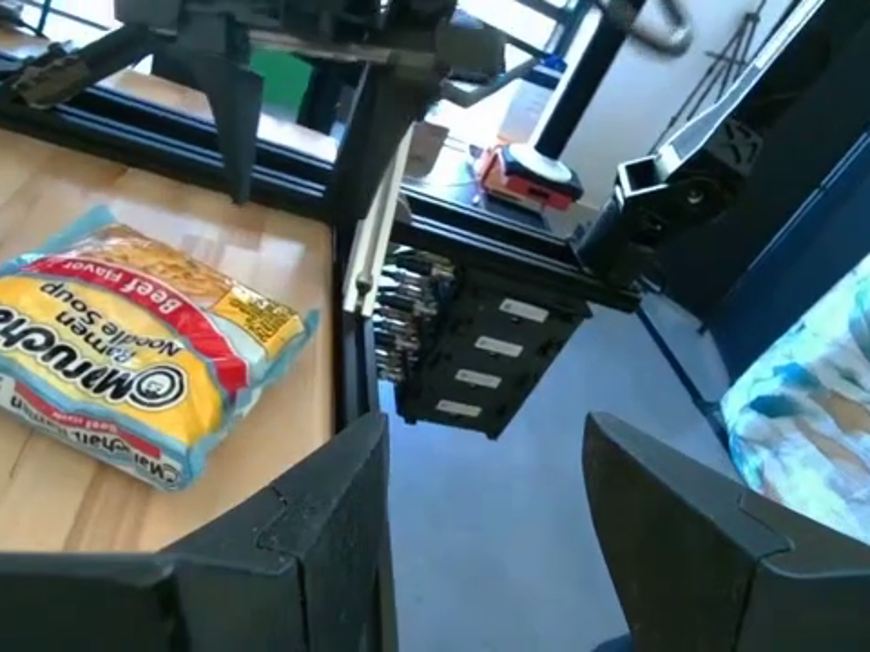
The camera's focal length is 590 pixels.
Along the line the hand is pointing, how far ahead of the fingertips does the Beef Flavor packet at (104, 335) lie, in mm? Approximately 123 mm.
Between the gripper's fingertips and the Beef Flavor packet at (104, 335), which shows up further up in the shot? The Beef Flavor packet at (104, 335) is further up in the shot.
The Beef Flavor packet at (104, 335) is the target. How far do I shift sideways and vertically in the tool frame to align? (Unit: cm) The gripper should go 14.1 cm to the left and 2.6 cm down.
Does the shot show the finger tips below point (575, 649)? No.
